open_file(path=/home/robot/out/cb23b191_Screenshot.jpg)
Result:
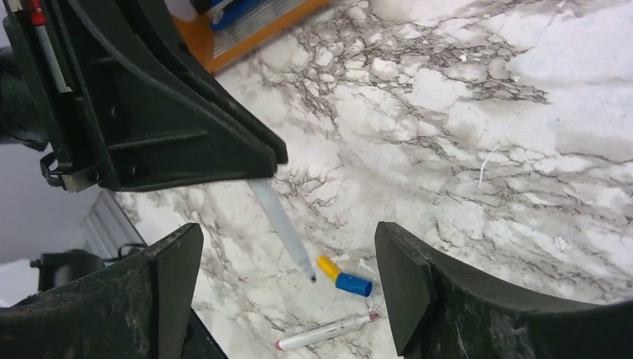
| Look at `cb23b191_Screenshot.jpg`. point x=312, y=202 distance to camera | 15.6 inches |
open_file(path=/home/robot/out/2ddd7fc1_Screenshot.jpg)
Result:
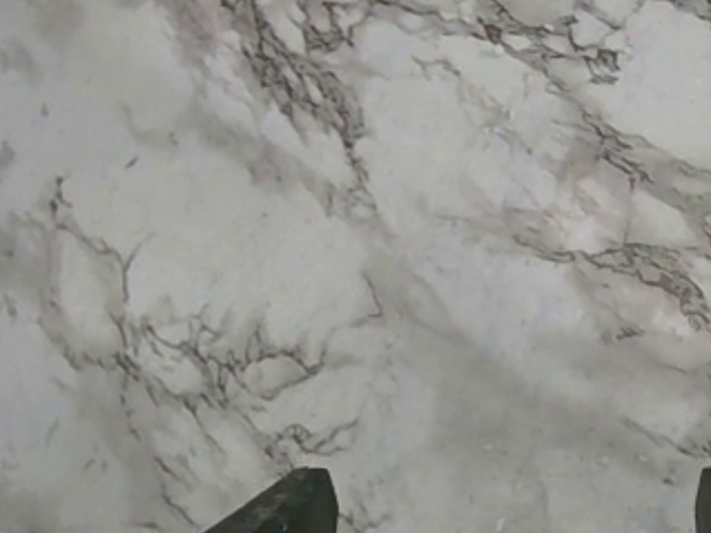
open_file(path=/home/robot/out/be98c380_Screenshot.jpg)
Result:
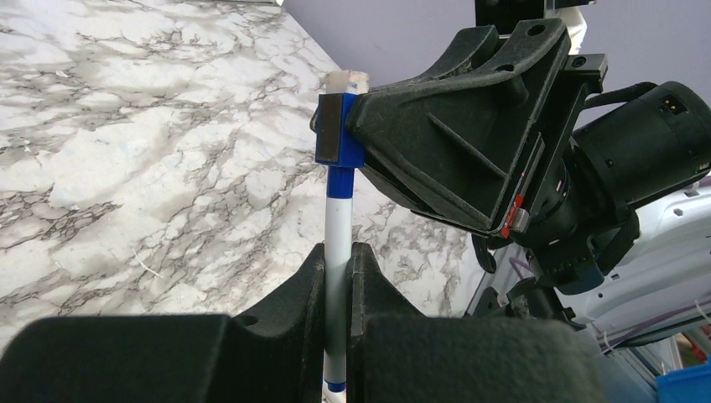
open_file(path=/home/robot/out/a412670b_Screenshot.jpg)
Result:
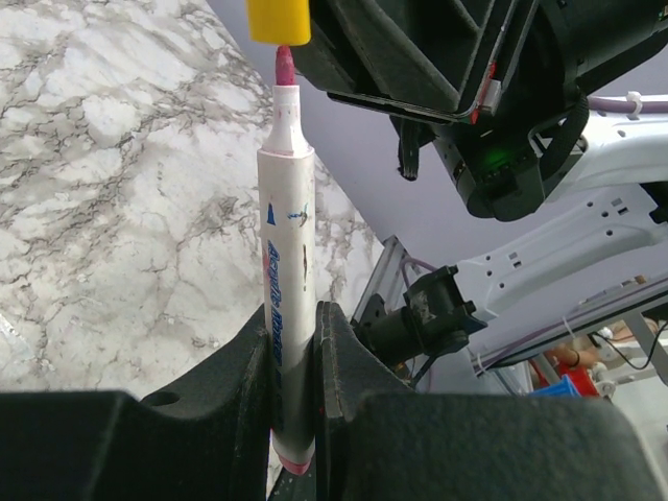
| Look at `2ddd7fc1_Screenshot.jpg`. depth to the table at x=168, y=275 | 14.5 inches |
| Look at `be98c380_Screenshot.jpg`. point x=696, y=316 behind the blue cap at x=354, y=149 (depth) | 20.6 inches |
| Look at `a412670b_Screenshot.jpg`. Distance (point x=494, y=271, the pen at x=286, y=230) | 17.0 inches |
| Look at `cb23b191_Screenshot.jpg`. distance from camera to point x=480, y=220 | 11.8 inches |
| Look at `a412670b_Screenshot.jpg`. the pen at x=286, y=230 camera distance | 3.8 inches |
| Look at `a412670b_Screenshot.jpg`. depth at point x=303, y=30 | 3.3 inches |
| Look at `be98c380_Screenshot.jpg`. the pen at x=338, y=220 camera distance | 4.6 inches |
